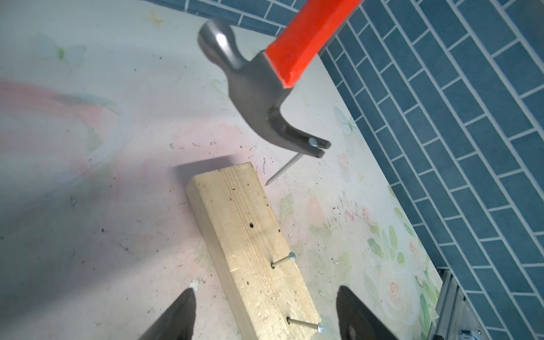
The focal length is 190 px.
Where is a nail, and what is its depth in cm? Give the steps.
Pixel: (305, 323)
Endpoints: (286, 318), (323, 328)
Span in the image = √((323 - 286)² + (328 - 318)²) = 38 px
Actual span ≈ 3.8 cm
Depth = focal length × actual span / span in the image = 190 × 3.8 / 38 = 19.0 cm
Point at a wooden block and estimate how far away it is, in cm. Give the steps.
Pixel: (267, 293)
Endpoints: (217, 271), (286, 243)
Span in the image = √((286 - 217)² + (271 - 243)²) = 74 px
Actual span ≈ 8.3 cm
Depth = focal length × actual span / span in the image = 190 × 8.3 / 74 = 21.3 cm
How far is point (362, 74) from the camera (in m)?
0.556
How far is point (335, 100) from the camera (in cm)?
52.7
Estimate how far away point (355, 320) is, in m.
0.073
